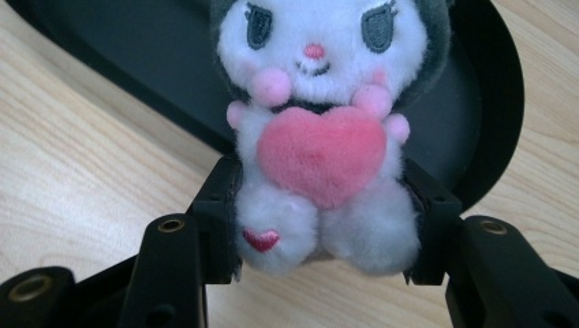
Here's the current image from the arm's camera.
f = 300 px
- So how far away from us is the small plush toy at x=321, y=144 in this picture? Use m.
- 0.067 meters, roughly.
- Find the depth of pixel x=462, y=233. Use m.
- 0.069 meters, roughly.
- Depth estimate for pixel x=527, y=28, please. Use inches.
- Close to 7.9 inches.
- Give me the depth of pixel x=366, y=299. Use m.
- Approximately 0.164 meters.
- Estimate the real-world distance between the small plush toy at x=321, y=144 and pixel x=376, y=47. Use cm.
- Just about 2.6 centimeters.
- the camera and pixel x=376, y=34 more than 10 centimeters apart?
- no
